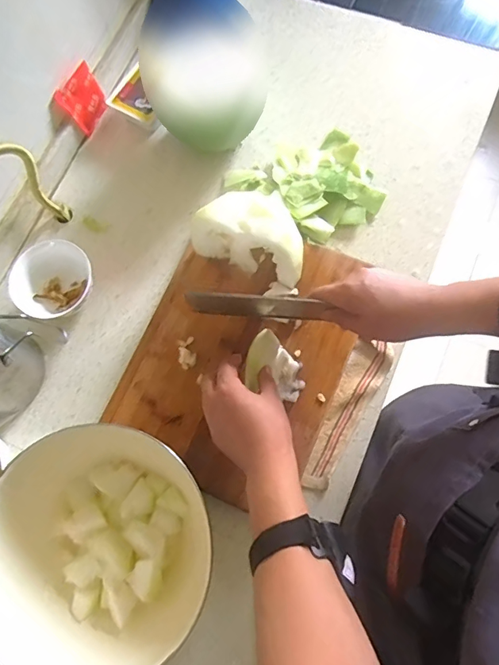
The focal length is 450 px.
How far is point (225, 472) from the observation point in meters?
0.587

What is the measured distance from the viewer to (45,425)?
63.2 cm

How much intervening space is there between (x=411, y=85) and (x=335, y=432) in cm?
59.8

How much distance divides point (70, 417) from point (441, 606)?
1.666ft

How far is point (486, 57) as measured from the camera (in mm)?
736

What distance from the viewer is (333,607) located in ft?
1.089

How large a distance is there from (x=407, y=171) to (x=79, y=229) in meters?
0.515

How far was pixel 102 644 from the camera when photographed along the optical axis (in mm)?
509

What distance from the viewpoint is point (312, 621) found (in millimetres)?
314

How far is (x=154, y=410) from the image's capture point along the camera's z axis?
605 mm

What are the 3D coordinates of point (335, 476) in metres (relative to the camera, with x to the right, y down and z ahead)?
(0.113, 0.190, 0.594)

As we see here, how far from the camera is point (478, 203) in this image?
172.6 cm

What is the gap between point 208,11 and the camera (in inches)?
24.49

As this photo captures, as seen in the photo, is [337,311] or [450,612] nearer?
[450,612]

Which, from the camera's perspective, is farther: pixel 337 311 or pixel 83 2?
pixel 83 2

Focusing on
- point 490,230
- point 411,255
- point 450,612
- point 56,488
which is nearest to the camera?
point 450,612

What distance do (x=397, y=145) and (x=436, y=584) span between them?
61.9 centimetres

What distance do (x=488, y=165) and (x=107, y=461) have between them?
176.4cm

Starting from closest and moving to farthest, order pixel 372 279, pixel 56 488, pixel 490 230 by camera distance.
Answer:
pixel 372 279
pixel 56 488
pixel 490 230

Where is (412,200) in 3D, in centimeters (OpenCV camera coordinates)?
(25.1, -20.4, 69.3)

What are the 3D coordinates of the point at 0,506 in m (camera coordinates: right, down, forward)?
(-0.278, 0.195, 0.503)

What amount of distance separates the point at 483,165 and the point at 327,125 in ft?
4.139

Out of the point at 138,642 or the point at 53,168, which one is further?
the point at 53,168
